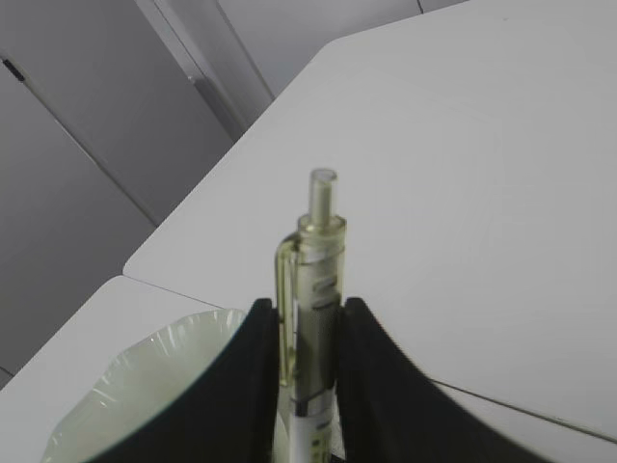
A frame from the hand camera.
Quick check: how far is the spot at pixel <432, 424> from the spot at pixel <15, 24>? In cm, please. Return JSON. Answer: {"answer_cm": 113.0}
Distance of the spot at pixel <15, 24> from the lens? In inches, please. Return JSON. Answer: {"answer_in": 36.9}
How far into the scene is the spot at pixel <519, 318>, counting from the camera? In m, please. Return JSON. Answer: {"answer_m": 0.318}
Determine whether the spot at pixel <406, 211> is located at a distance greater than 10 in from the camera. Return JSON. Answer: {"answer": true}
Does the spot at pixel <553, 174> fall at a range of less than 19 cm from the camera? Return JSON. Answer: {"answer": false}
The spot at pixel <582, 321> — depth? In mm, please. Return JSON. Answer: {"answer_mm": 295}
